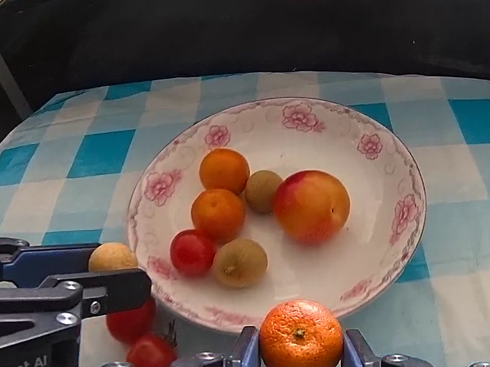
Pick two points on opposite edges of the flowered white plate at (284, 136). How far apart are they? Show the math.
Actual span ≈ 18.0 cm
Opposite edges: (127, 234), (424, 189)
Span in pixels = sqrt((424 - 127)^2 + (234 - 189)^2) = 300 px
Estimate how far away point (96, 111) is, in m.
0.363
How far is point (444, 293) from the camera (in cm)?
22.7
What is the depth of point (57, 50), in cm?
34.9
